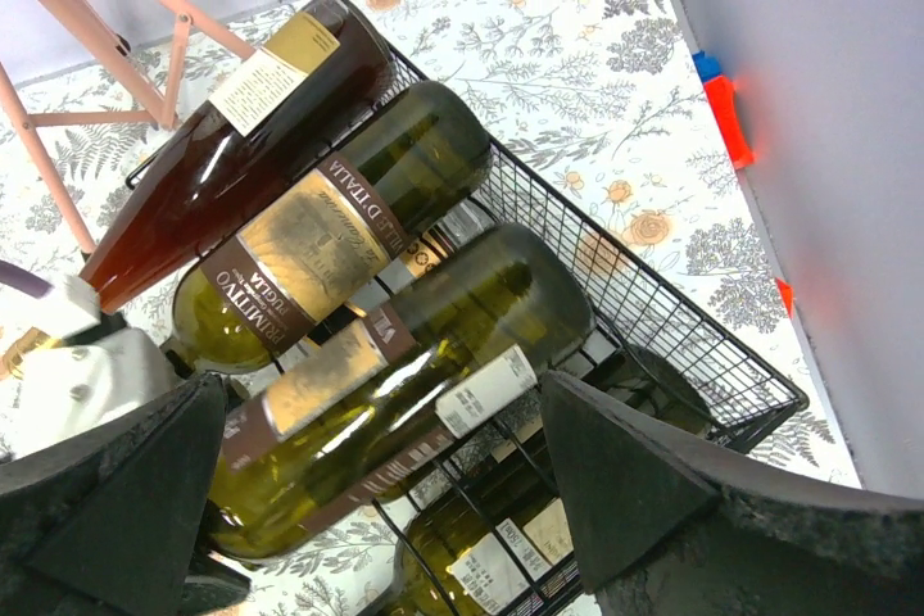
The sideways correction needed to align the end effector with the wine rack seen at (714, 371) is 23.2 cm to the right.
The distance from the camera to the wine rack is 38.8 cm.
